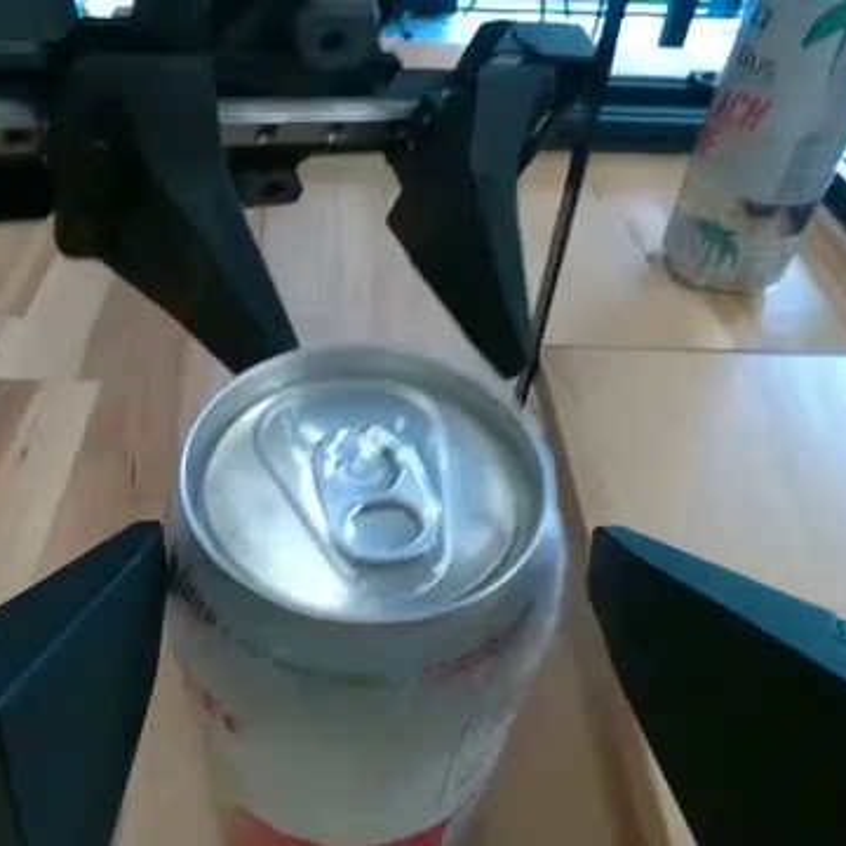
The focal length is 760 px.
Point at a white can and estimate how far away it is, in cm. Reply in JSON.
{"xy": [814, 48], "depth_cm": 28.0}
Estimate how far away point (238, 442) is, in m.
0.118
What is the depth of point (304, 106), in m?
0.195
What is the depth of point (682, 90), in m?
0.490
